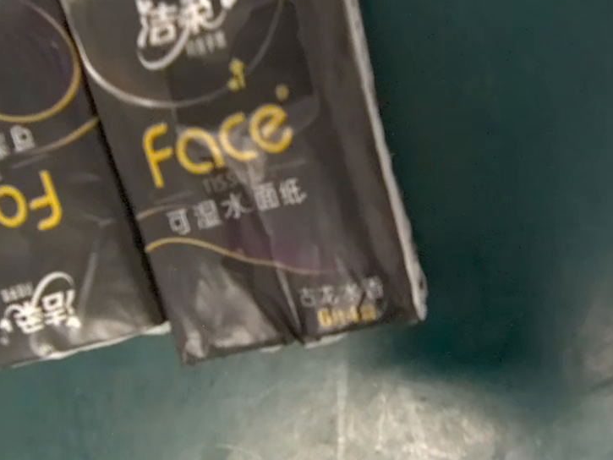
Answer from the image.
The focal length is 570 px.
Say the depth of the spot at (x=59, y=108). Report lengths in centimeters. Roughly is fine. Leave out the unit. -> 10
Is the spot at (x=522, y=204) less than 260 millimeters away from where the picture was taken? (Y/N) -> Y
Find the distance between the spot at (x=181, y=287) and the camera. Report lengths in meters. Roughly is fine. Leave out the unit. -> 0.10
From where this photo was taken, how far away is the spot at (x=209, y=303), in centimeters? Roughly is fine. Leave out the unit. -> 10
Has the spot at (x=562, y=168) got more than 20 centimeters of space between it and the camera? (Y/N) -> N
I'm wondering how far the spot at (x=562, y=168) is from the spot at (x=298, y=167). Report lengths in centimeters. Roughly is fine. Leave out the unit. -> 5
